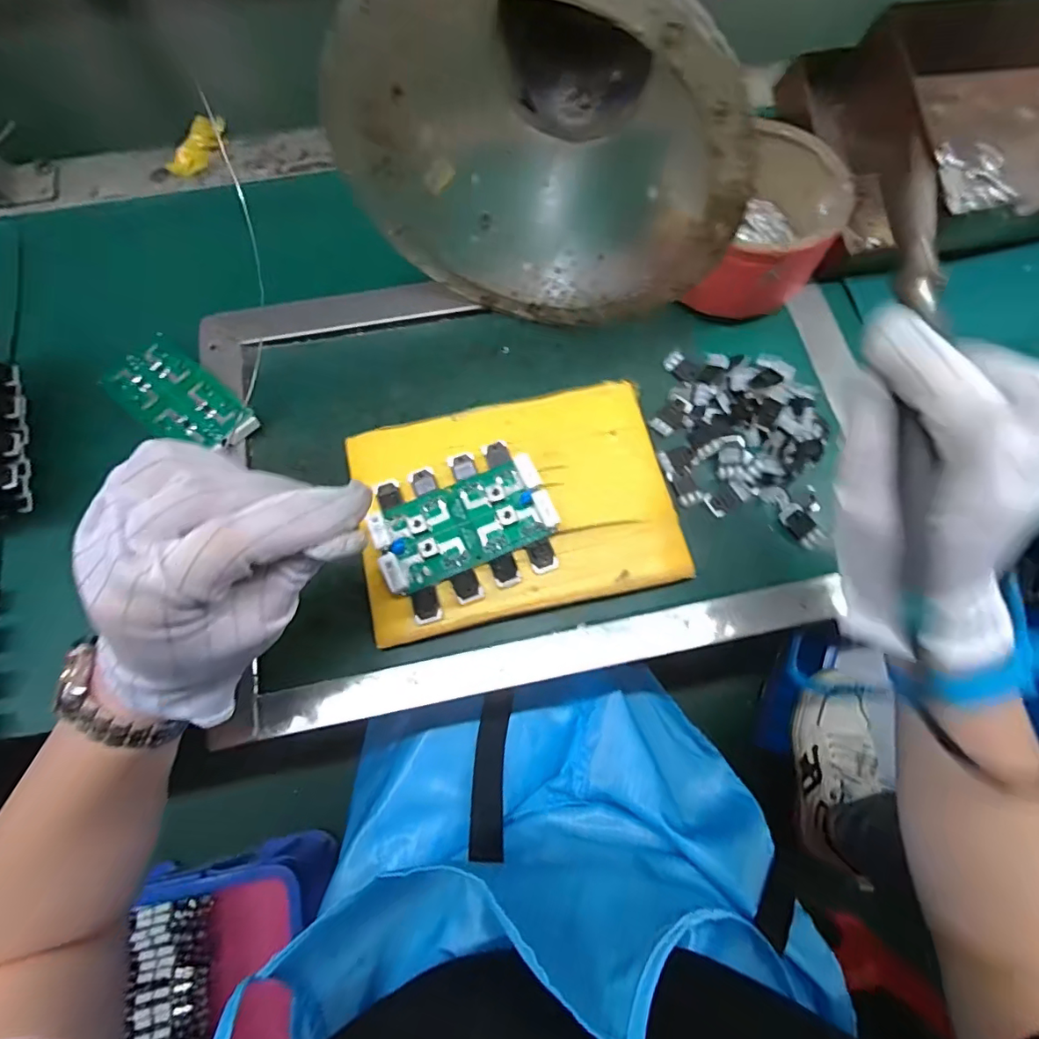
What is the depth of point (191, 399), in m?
0.345
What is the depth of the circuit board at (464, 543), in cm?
31.8
